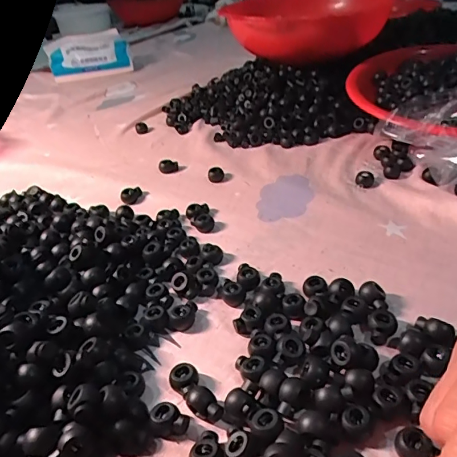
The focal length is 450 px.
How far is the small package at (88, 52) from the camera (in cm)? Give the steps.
Edges: (48, 62), (129, 48)
Real size ≈ 16.3 cm
Size in pixels = √((129 − 48)² + (62 − 48)²) = 82 px
Distance from the camera = focal length × real size ÷ size in pixels = 450 × 16.3 ÷ 82 = 89.5 cm
